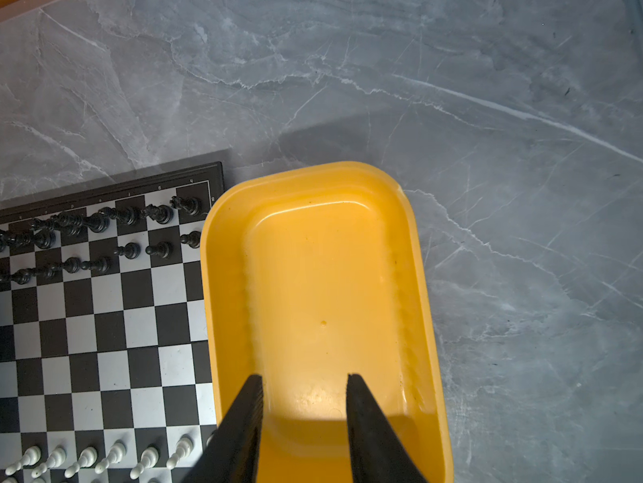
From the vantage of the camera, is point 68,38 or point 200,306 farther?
point 68,38

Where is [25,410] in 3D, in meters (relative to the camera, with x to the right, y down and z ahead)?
(-0.319, 0.170, 0.276)

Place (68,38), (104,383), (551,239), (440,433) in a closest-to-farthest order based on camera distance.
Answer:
(440,433)
(551,239)
(104,383)
(68,38)

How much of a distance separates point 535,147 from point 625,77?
0.276 ft

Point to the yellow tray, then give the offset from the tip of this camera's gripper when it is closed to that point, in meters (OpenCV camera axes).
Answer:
(322, 271), offset (0.008, -0.022, 0.164)

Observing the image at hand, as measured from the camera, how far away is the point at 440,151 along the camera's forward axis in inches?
10.00

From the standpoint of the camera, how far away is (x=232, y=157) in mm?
276

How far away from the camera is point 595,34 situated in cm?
24.2

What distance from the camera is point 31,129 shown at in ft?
1.00

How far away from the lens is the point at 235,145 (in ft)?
0.91

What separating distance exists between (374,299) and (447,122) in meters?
0.17

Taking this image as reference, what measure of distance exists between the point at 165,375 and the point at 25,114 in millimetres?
350

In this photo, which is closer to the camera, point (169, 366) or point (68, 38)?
point (169, 366)

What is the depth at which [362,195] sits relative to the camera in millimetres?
248

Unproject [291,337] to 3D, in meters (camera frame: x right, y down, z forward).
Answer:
(-0.029, 0.085, 0.261)

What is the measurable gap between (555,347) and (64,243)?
18.81 inches

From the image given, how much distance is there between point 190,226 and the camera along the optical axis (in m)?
0.26

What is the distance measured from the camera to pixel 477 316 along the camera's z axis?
0.25 meters
